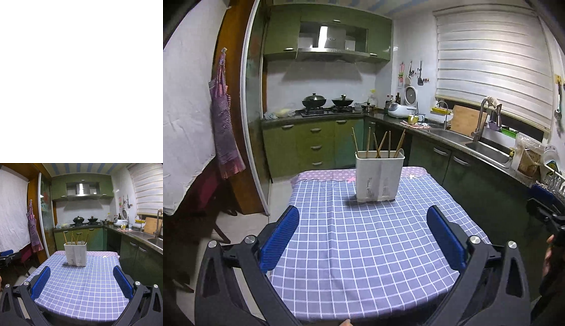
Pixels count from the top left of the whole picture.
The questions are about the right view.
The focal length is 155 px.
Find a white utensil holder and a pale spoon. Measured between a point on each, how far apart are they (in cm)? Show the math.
White utensil holder: pixel (378, 175), depth ≈ 46.2 cm
Pale spoon: pixel (400, 152), depth ≈ 49.5 cm
Gap in the image plane ≈ 10.6 cm
Depth gap = 49.5 - 46.2 = 3.3 cm
Total distance = √(gap in the image plane² + depth gap²) = √(10.6² + 3.3²) = 11.1 cm
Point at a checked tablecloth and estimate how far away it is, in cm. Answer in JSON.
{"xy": [364, 250], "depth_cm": 33.1}
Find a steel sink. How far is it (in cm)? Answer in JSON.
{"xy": [487, 149], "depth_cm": 89.1}
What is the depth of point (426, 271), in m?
0.27
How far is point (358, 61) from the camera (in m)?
2.03
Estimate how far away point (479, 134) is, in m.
1.04
